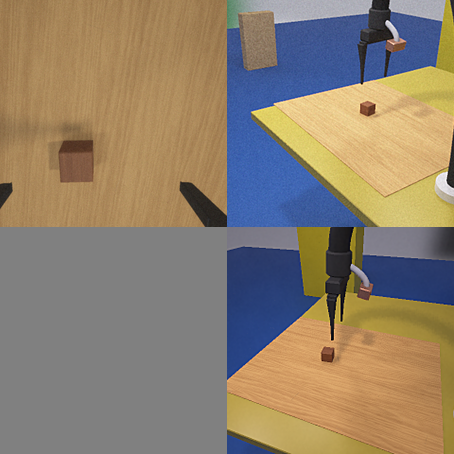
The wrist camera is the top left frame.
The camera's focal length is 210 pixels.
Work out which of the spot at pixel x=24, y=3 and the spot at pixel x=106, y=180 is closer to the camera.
spot at pixel x=24, y=3
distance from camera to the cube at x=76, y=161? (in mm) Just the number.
211
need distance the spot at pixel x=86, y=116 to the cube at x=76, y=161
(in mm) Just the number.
53
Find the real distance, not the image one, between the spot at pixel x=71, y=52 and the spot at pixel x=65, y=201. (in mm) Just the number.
181
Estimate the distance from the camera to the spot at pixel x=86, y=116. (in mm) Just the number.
236
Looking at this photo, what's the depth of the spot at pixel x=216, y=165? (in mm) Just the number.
263
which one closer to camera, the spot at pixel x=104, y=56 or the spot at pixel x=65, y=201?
spot at pixel x=104, y=56
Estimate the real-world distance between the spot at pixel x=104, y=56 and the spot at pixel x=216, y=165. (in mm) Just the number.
189
